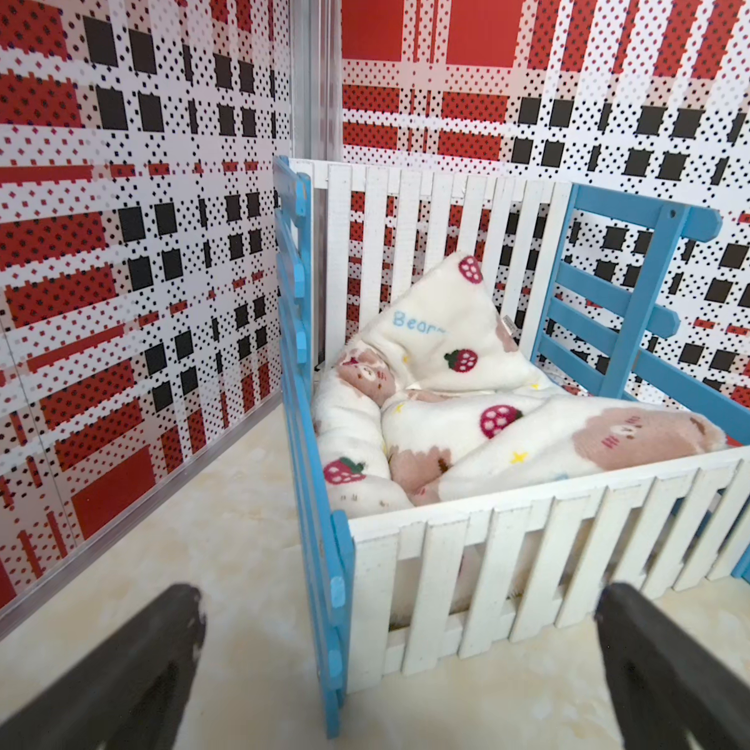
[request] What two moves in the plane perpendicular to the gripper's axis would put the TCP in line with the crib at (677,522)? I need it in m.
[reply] right: 0.160 m; down: 0.092 m
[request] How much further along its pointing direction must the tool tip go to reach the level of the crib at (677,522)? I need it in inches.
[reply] 4.5 in
